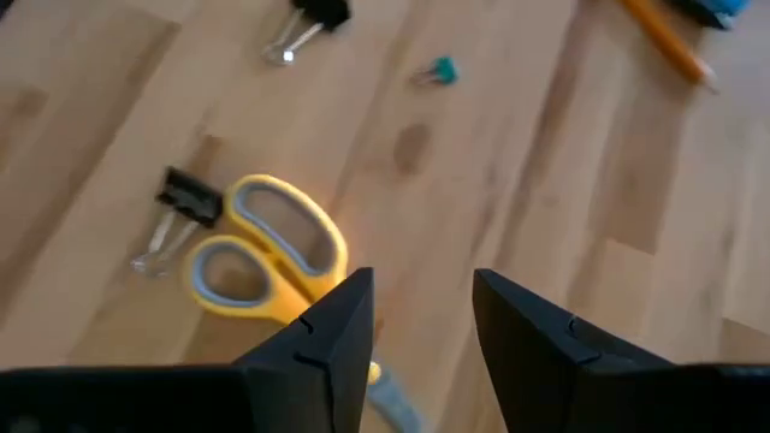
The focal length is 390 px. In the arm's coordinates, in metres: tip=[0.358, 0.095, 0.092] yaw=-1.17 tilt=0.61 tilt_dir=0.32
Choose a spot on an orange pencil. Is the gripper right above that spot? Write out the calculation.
Orange pencil: pixel (671, 47)
Where the gripper would land: (402, 298)
Gap right in the picture ≈ 0.176 m
Gap up in the picture ≈ 0.158 m
Picture right, in the arm's axes = (cos(yaw), sin(yaw)) = (cos(-1.17), sin(-1.17)) = (0.390, -0.921)
Picture up, in the arm's axes = (-sin(yaw), cos(yaw)) = (0.921, 0.390)
Move = gap right × picture right + gap up × picture up = 0.176 × (0.390, -0.921) + 0.158 × (0.921, 0.390) = (0.214, -0.100) m
Goal = tip + move = (0.358, 0.095) + (0.214, -0.100) = (0.572, -0.005) m
Distance to move = √(0.214² + (-0.100)²) = 0.236 m
Lined up (within 0.02 m)? 0.236 ≥ 0.02, so no
